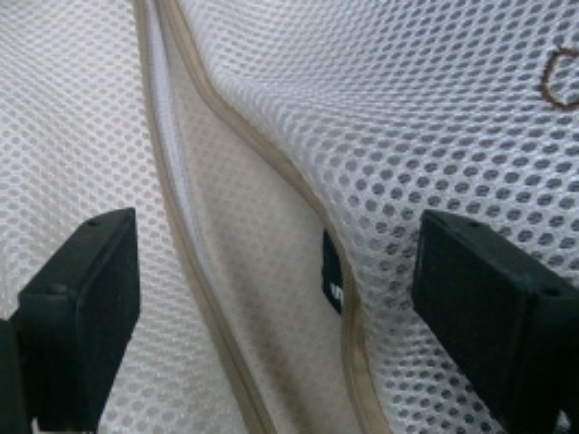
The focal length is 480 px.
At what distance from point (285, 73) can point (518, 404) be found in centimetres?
12.2

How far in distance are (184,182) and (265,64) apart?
0.049 meters

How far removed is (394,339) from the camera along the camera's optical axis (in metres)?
0.108

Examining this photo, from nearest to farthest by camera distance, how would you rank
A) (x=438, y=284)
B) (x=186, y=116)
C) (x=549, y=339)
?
(x=549, y=339)
(x=438, y=284)
(x=186, y=116)

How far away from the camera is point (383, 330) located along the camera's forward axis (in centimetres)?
11.0

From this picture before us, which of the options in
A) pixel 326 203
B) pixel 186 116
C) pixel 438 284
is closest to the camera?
pixel 438 284

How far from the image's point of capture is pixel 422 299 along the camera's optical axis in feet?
0.318

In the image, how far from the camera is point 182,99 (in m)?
0.171

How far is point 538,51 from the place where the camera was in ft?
0.378

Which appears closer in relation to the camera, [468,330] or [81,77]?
[468,330]

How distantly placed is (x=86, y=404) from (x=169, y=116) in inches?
4.89

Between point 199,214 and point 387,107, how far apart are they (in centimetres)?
6.7

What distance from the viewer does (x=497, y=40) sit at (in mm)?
124

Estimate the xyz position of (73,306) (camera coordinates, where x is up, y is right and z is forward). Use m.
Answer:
(-0.012, -0.030, 0.063)

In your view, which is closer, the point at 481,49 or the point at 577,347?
the point at 577,347

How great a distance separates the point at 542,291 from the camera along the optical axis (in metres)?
0.072

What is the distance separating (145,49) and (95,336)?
139mm

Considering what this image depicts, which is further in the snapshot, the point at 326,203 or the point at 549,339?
the point at 326,203

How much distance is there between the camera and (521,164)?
103 mm

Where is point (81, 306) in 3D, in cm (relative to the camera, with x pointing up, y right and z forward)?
(-1.3, -2.9, 6.4)

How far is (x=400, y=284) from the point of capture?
107mm

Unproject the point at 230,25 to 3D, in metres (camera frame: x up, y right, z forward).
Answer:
(0.072, -0.022, 0.174)

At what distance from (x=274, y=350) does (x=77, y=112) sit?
4.48 inches
